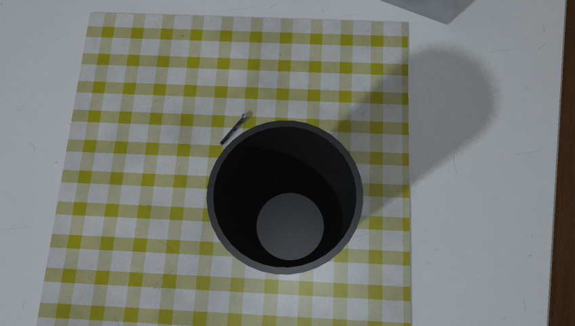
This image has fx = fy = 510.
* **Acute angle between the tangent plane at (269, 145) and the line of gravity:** 6°
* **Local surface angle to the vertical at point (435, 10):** 0°
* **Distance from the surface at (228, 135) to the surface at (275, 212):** 2.4 inches
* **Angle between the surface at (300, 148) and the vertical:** 6°
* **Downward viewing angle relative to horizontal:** 75°
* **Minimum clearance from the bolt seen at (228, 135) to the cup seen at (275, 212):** 1.8 inches
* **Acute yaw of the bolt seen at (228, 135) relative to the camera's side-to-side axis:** 51°
